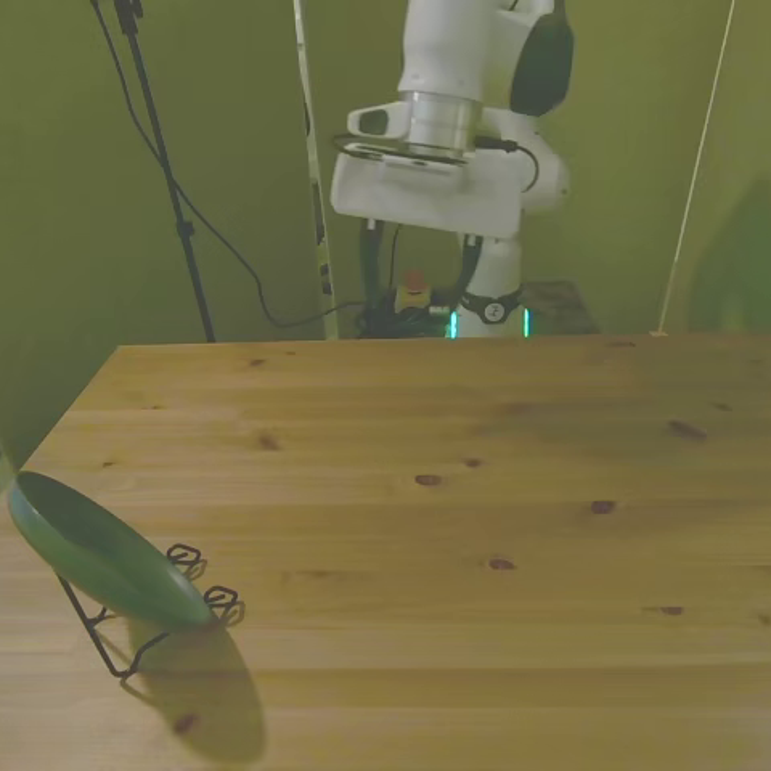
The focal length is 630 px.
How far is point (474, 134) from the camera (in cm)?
61.4
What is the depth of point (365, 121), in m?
0.612
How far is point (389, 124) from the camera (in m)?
0.605
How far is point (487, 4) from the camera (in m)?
0.563
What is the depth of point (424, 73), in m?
0.580
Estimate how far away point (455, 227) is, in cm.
63.9
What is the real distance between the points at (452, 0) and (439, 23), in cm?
2.0
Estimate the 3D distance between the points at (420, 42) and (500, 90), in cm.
11.9
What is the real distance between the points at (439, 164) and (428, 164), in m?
0.016
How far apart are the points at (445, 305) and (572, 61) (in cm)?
27.8
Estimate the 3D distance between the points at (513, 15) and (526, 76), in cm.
6.5
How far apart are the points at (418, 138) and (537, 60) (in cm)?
15.5
